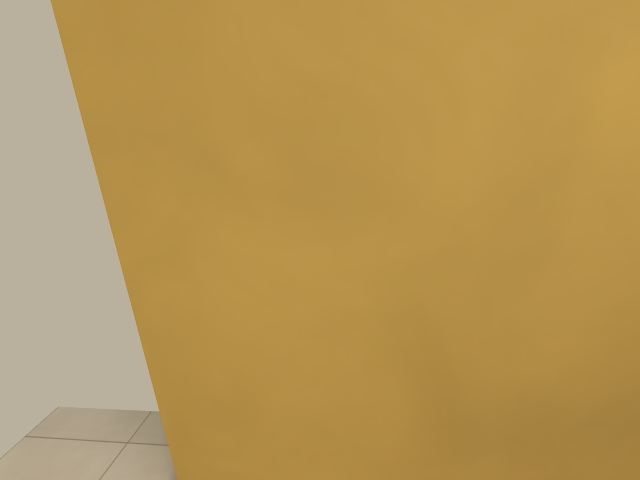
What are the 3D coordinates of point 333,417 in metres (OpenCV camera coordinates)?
(0.025, 0.327, 0.588)

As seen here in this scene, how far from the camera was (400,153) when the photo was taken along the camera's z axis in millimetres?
436

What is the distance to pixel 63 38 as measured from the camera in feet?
1.444

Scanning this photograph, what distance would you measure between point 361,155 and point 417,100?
0.098m

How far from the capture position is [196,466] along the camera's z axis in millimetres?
670

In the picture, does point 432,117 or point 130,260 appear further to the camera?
point 130,260

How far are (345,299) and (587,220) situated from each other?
0.354 meters

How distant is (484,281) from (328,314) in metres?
0.244

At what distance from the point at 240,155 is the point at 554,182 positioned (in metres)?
0.431

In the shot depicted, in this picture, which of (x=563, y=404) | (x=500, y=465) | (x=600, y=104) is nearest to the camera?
(x=600, y=104)

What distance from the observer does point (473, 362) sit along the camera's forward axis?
20.49 inches

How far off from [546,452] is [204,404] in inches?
24.56

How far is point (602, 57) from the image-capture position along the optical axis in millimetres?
377

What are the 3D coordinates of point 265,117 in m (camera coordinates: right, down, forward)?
(-0.075, -0.170, 0.441)

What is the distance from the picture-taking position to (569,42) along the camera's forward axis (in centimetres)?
37.7

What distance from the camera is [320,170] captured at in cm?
45.5

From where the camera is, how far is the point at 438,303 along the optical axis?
496 millimetres

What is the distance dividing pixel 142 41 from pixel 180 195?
0.210 metres

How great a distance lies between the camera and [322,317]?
527mm

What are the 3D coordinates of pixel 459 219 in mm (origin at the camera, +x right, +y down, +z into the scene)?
(198, -29, 454)

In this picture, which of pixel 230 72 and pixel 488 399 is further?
pixel 488 399

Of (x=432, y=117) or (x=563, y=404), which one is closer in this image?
(x=432, y=117)

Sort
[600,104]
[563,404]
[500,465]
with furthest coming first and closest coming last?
[500,465]
[563,404]
[600,104]
